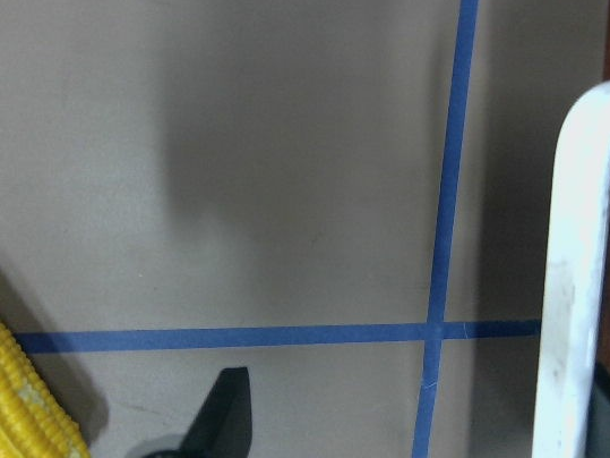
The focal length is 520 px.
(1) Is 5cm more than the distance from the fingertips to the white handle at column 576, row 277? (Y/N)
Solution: N
